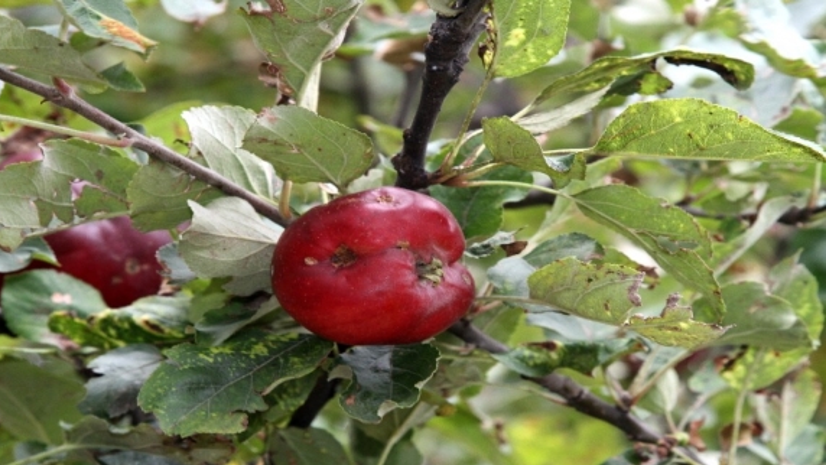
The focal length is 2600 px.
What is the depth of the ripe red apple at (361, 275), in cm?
92.1
